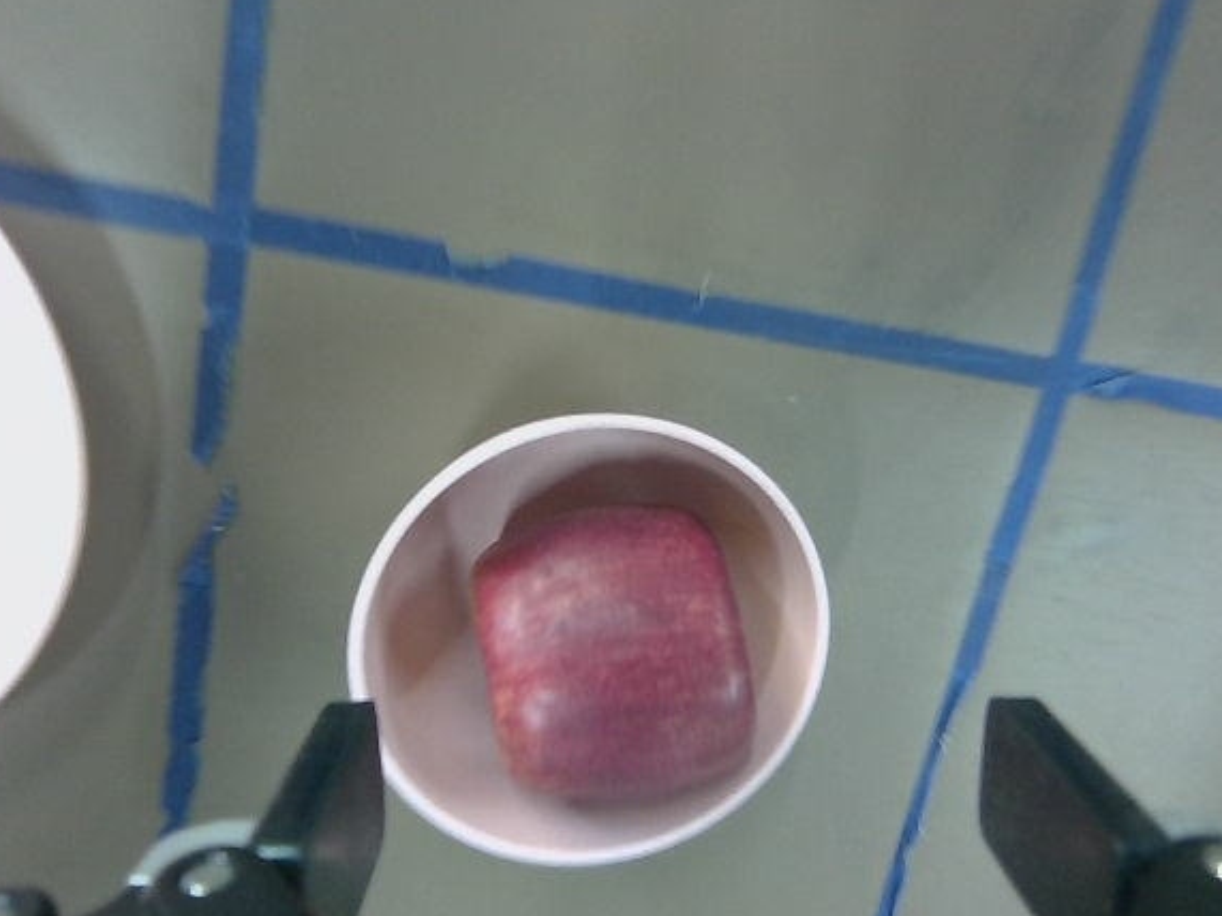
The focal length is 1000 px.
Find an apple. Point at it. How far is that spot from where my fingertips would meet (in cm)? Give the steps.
Where the fingertips would meet: pixel (678, 727), depth ≈ 15.9 cm
Apple: pixel (604, 604), depth ≈ 23.0 cm
Forward = object depth - fingertip depth = 23.0 - 15.9 = 7.1 cm
Right of the fingertips ≈ -1.2 cm
Down from the fingertips ≈ -1.1 cm
Straight-line distance = √(forward² + right² + down²) = √(7.1² + (-1.2)² + (-1.1)²) = 7.3 cm
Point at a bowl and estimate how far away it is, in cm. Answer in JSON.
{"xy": [414, 660], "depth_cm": 26.2}
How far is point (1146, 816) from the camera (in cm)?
11.2
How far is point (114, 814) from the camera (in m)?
0.294
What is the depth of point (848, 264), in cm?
28.6
